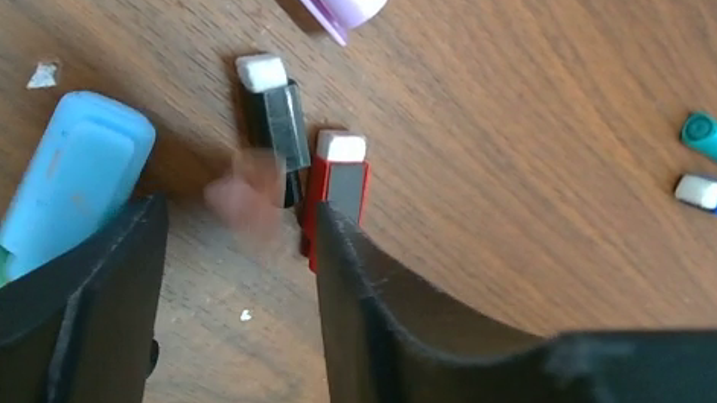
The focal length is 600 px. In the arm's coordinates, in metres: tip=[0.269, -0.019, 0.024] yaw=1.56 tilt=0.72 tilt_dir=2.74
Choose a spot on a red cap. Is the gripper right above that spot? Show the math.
Red cap: at (338, 186)
Spot straight below the gripper: (224, 196)
Gap right in the picture ~ 0.028 m
Gap up in the picture ~ 0.003 m
Picture right, in the arm's axes = (cos(yaw), sin(yaw)) = (cos(1.56), sin(1.56)) = (0.011, 1.000)
Picture up, in the arm's axes = (-sin(yaw), cos(yaw)) = (-1.000, 0.011)
Move = gap right * picture right + gap up * picture up = 0.028 * (0.011, 1.000) + 0.003 * (-1.000, 0.011) = (-0.003, 0.028) m
New position = tip + move = (0.269, -0.019) + (-0.003, 0.028) = (0.266, 0.009) m
Distance to move = sqrt((-0.003)**2 + 0.028**2) = 0.028 m
Lined up (within 0.02 m)? 0.028 >= 0.02, so no
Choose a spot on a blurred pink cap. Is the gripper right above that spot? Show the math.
Blurred pink cap: at (248, 186)
Spot straight below the gripper: (224, 196)
Gap right in the picture ~ 0.007 m
Gap up in the picture ~ 0.002 m
Picture right, in the arm's axes = (cos(yaw), sin(yaw)) = (cos(1.56), sin(1.56)) = (0.011, 1.000)
Picture up, in the arm's axes = (-sin(yaw), cos(yaw)) = (-1.000, 0.011)
Move = gap right * picture right + gap up * picture up = 0.007 * (0.011, 1.000) + 0.002 * (-1.000, 0.011) = (-0.002, 0.007) m
New position = tip + move = (0.269, -0.019) + (-0.002, 0.007) = (0.267, -0.012) m
Distance to move = sqrt((-0.002)**2 + 0.007**2) = 0.007 m
Lined up (within 0.02 m)? 0.007 < 0.02, so yes
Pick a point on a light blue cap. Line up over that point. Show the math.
Light blue cap: at (79, 180)
Spot straight below the gripper: (224, 196)
Gap right in the picture ~ -0.037 m
Gap up in the picture ~ 0.014 m
Picture right, in the arm's axes = (cos(yaw), sin(yaw)) = (cos(1.56), sin(1.56)) = (0.011, 1.000)
Picture up, in the arm's axes = (-sin(yaw), cos(yaw)) = (-1.000, 0.011)
Move = gap right * picture right + gap up * picture up = -0.037 * (0.011, 1.000) + 0.014 * (-1.000, 0.011) = (-0.014, -0.037) m
New position = tip + move = (0.269, -0.019) + (-0.014, -0.037) = (0.255, -0.056) m
Distance to move = sqrt((-0.014)**2 + (-0.037)**2) = 0.040 m
Already lined up (within 0.02 m)? 0.040 >= 0.02, so no
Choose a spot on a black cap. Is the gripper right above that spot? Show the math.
Black cap: at (280, 119)
Spot straight below the gripper: (224, 196)
Gap right in the picture ~ 0.012 m
Gap up in the picture ~ 0.022 m
Picture right, in the arm's axes = (cos(yaw), sin(yaw)) = (cos(1.56), sin(1.56)) = (0.011, 1.000)
Picture up, in the arm's axes = (-sin(yaw), cos(yaw)) = (-1.000, 0.011)
Move = gap right * picture right + gap up * picture up = 0.012 * (0.011, 1.000) + 0.022 * (-1.000, 0.011) = (-0.022, 0.012) m
New position = tip + move = (0.269, -0.019) + (-0.022, 0.012) = (0.247, -0.007) m
Distance to move = sqrt((-0.022)**2 + 0.012**2) = 0.025 m
Lined up (within 0.02 m)? 0.025 >= 0.02, so no
